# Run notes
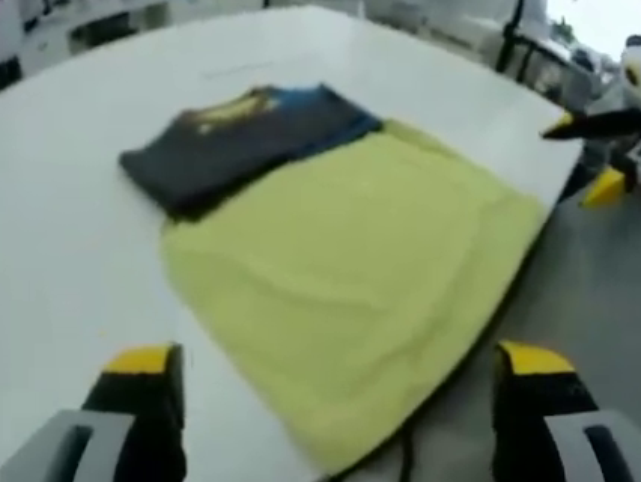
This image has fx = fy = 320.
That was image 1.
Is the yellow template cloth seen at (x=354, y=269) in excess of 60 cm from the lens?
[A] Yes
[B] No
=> [B] No
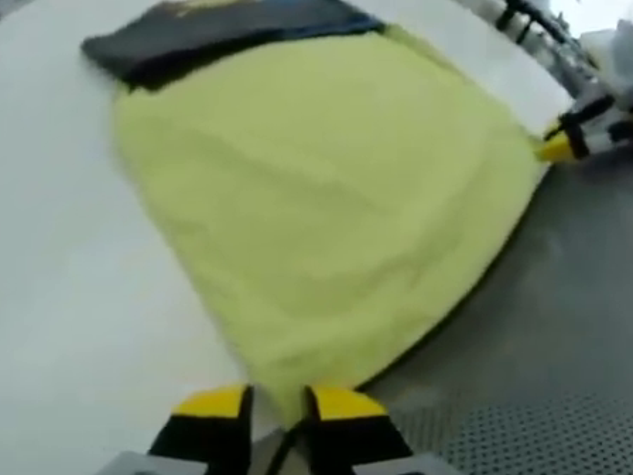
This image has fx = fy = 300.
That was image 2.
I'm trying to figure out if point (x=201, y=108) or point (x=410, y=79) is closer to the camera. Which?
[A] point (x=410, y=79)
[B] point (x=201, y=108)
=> [B] point (x=201, y=108)
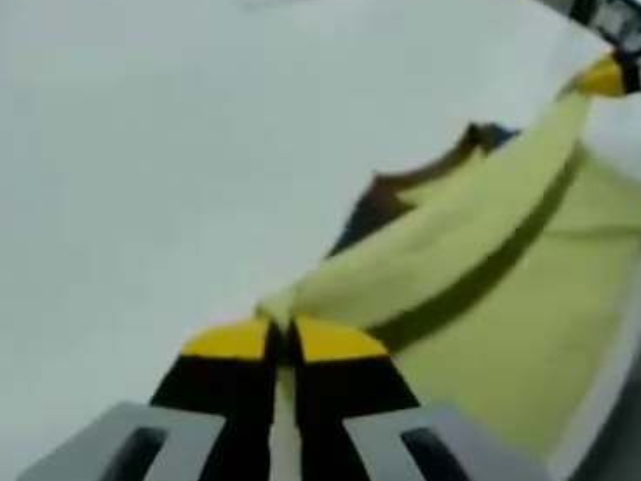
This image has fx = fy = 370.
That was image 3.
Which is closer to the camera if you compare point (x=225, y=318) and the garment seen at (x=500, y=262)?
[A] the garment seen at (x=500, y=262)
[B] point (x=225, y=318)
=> [B] point (x=225, y=318)
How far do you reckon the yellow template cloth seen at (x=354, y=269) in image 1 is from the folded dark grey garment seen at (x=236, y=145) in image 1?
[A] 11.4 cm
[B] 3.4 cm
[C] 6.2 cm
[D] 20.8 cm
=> [D] 20.8 cm
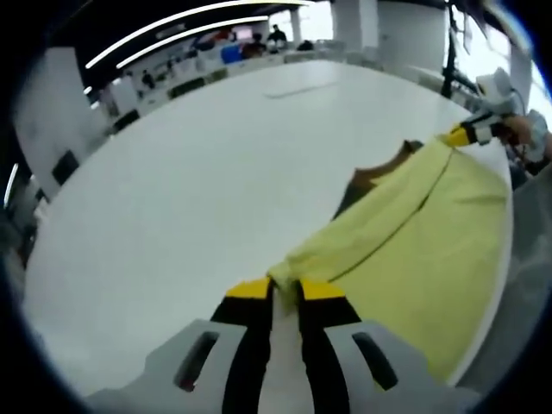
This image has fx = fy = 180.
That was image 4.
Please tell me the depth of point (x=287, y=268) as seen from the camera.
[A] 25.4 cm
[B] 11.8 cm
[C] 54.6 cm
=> [B] 11.8 cm
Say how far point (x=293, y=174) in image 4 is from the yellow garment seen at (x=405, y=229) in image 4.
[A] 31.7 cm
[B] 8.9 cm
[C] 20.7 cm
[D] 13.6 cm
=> [D] 13.6 cm
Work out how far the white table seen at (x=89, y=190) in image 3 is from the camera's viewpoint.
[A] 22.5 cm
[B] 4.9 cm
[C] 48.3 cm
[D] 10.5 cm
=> [A] 22.5 cm
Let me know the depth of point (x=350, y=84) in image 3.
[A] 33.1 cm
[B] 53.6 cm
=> [A] 33.1 cm
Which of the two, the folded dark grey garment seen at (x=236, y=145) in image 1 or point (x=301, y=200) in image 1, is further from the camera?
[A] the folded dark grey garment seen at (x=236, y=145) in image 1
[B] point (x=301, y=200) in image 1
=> [A] the folded dark grey garment seen at (x=236, y=145) in image 1
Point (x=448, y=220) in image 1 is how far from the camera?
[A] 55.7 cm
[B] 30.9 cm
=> [B] 30.9 cm
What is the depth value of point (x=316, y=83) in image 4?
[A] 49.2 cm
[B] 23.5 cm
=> [A] 49.2 cm
